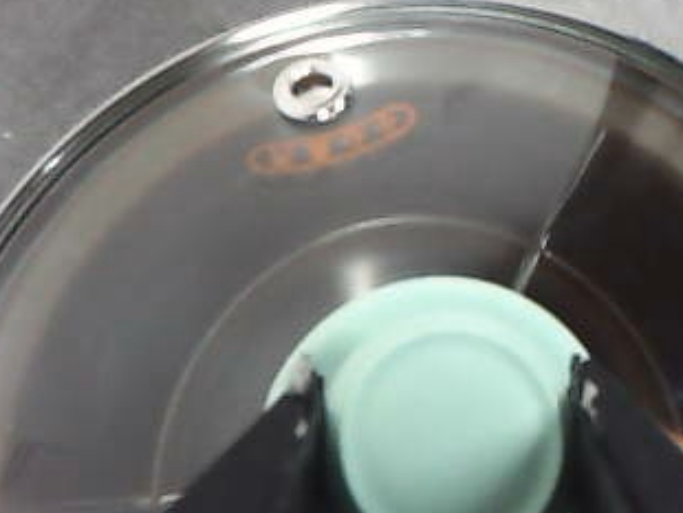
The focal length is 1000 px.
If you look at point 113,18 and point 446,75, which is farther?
point 113,18

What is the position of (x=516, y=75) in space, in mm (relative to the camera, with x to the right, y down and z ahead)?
(31, -32, 171)

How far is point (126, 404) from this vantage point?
7.38 inches

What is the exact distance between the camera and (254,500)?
94 millimetres

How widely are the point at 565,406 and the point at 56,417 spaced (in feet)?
0.31

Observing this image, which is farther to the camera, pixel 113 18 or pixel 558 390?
pixel 113 18

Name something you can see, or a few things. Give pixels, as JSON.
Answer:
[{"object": "glass", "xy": [664, 260]}]

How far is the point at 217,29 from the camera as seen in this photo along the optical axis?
0.33m

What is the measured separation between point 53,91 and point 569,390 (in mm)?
255

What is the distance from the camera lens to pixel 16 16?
13.26 inches

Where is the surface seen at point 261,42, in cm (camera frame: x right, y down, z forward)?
(-1.4, -3.6, 16.7)

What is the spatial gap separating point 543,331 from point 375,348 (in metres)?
0.02

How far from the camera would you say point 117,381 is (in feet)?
0.60

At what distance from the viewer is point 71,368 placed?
0.18 meters

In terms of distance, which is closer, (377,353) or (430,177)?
(377,353)

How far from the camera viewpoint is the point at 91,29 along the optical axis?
334mm

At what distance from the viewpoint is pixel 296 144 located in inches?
6.91

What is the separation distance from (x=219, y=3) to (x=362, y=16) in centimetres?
17.9
